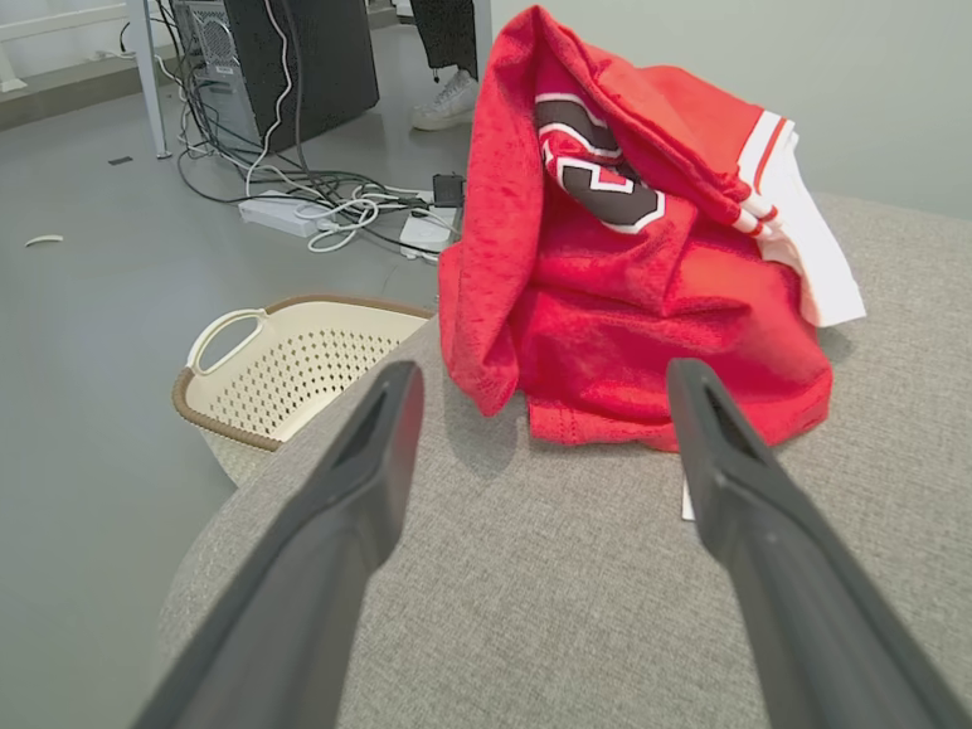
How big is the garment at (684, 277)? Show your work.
Physical size ≈ 15.0 cm
Opposite edges: (466, 195), (812, 325)
Size in the image = sqrt((812 - 466)^2 + (325 - 195)^2) = 370 px
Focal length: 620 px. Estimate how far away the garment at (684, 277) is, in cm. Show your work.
Distance from the camera = focal length * physical size / size in the image = 620 * 15.0 / 370 = 25.1 cm
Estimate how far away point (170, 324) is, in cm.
106.1
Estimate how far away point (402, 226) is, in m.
1.32
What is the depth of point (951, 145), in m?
0.63
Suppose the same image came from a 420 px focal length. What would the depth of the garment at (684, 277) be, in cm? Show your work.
Distance from the camera = focal length * physical size / size in the image = 420 * 15.0 / 370 = 17.0 cm
